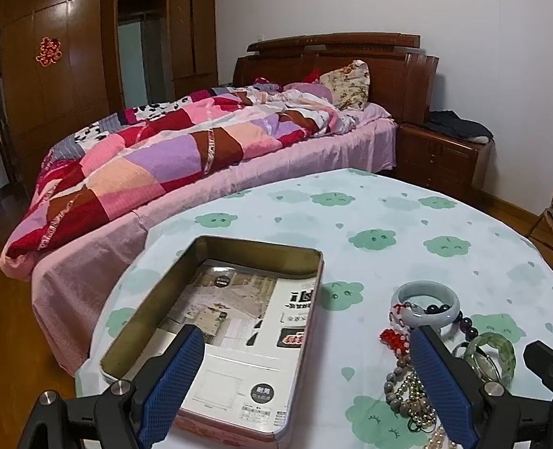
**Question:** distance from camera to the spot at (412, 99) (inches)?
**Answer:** 61.7 in

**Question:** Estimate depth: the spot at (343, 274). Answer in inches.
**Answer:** 13.1 in

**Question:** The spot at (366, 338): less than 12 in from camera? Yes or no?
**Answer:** Yes

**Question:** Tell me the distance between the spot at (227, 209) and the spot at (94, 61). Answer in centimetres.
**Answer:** 321.2 cm

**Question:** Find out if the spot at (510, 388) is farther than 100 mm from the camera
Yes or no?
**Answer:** Yes

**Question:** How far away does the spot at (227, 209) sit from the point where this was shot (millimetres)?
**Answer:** 473 mm

